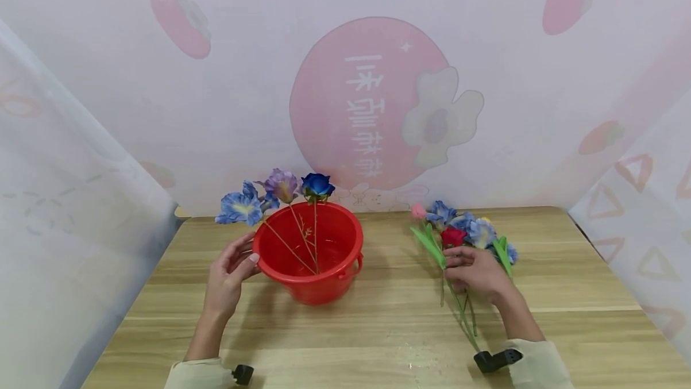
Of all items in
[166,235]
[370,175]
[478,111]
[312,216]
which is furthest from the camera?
[166,235]

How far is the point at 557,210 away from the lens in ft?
2.285

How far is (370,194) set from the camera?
0.681m

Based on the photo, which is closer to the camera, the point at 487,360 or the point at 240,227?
the point at 487,360

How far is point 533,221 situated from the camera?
677 mm

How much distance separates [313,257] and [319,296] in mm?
89

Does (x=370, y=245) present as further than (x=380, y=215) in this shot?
No

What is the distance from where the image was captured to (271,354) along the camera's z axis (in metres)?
0.497

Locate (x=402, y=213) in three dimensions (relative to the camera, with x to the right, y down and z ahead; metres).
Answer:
(0.152, 0.055, 0.739)

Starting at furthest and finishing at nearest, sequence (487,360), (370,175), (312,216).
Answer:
(370,175) → (312,216) → (487,360)

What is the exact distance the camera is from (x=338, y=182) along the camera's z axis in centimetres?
65.4

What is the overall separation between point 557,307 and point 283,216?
55.5cm

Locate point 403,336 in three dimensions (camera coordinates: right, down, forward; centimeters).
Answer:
(10.6, 28.8, 50.4)

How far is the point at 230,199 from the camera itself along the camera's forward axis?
1.673 ft

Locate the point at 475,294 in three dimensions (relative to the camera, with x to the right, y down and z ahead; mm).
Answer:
(260, 223, 551)

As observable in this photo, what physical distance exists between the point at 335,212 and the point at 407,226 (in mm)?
234

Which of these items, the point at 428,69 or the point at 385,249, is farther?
the point at 385,249

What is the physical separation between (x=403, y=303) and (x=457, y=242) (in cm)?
18.6

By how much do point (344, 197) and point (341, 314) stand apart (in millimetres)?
296

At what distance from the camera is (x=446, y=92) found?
0.456 metres

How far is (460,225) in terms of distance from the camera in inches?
26.02

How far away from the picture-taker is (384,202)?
0.704 metres

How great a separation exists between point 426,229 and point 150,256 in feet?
2.311
